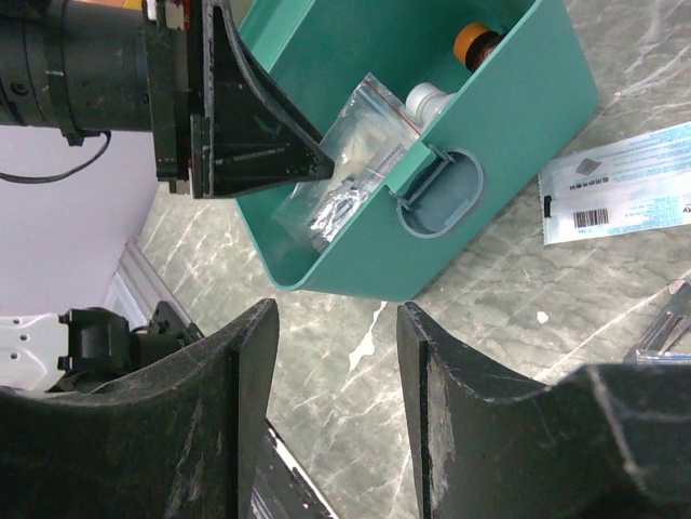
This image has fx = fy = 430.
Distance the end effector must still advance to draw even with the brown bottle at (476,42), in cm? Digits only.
22
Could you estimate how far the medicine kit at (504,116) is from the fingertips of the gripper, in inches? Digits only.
6
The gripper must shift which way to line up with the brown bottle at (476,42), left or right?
right
